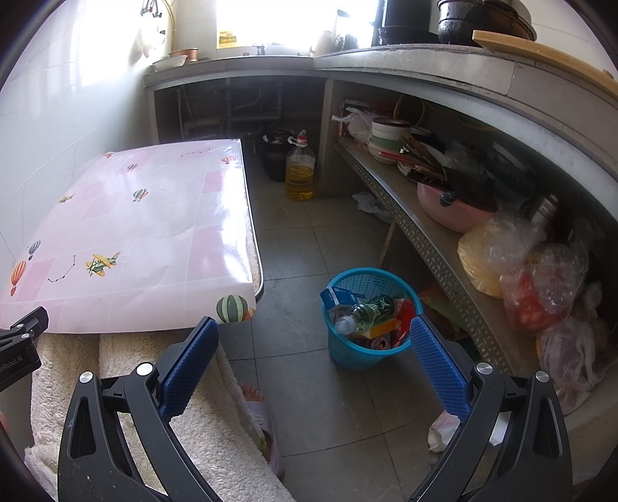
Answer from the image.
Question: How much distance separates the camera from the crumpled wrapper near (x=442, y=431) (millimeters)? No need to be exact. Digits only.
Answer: 422

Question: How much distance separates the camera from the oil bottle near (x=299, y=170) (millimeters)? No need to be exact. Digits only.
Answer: 1143

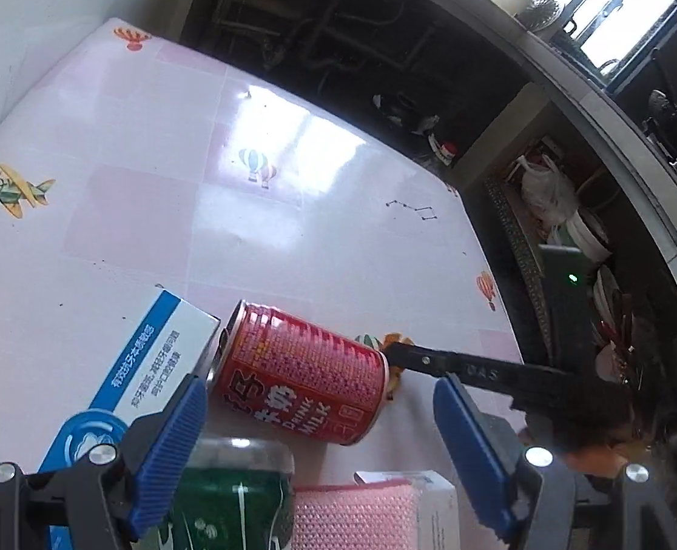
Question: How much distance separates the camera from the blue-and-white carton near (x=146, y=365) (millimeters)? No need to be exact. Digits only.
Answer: 162

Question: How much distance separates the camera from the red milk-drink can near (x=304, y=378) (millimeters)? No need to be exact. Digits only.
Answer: 173

